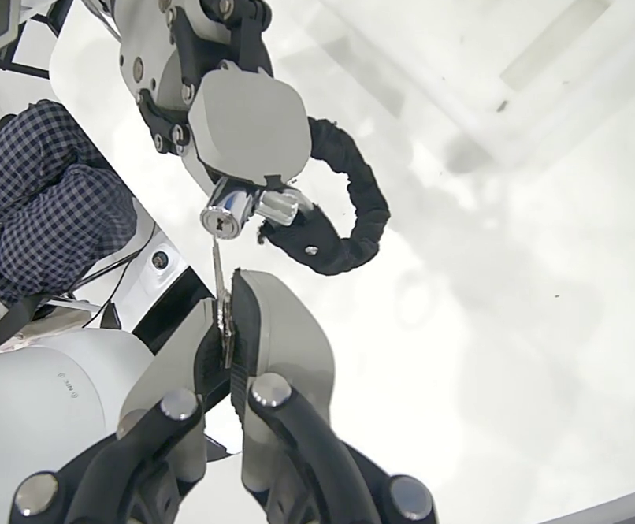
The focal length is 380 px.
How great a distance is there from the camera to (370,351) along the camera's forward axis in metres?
0.508

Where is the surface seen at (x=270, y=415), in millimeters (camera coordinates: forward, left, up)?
(75, 10, -32)

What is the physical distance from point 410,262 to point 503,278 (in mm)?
98

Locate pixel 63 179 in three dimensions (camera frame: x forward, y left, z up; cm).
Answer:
(77.1, 58.1, 19.7)

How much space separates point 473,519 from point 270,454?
0.557m

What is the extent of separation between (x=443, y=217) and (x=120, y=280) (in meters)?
0.875

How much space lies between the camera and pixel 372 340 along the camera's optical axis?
505 millimetres

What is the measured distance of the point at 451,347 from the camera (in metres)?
0.477

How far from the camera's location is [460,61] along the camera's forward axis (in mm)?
399

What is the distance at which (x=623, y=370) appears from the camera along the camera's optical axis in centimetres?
42.4

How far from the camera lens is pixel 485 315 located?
0.460m

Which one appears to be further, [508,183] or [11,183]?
[11,183]

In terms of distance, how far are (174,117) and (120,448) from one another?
0.168 m

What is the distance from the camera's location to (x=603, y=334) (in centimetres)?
42.7

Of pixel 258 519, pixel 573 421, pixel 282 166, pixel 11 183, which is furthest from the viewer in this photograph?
pixel 258 519

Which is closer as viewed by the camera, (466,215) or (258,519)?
(466,215)

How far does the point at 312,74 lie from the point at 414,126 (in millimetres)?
136

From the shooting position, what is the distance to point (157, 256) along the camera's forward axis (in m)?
0.885

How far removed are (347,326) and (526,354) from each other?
205mm

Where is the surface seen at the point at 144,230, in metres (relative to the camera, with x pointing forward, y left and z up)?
(0.965, 0.477, 0.091)

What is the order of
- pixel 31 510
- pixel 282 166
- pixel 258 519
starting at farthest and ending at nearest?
pixel 258 519, pixel 282 166, pixel 31 510

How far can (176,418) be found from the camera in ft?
0.237
